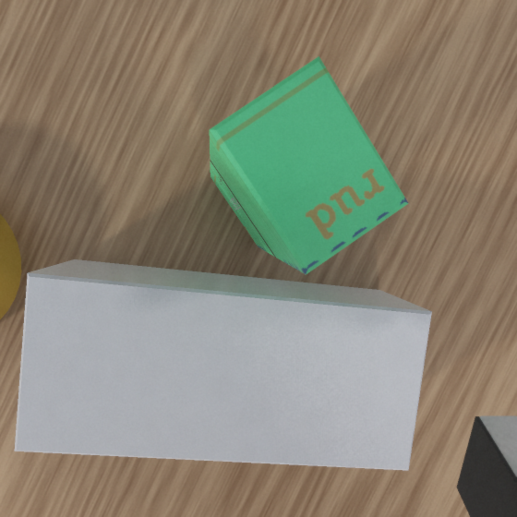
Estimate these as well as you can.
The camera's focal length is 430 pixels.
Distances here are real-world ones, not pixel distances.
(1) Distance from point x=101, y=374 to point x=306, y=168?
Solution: About 78 millimeters
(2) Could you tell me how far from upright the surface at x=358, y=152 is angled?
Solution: About 90 deg
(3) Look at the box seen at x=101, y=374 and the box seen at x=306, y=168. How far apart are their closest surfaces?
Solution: About 11 millimeters
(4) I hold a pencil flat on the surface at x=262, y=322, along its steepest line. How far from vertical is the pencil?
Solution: About 90 deg
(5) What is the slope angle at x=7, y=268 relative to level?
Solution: About 90 deg
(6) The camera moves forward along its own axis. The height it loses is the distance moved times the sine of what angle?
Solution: About 82 deg
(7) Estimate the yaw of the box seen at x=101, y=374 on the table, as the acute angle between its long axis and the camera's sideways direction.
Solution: About 7 deg
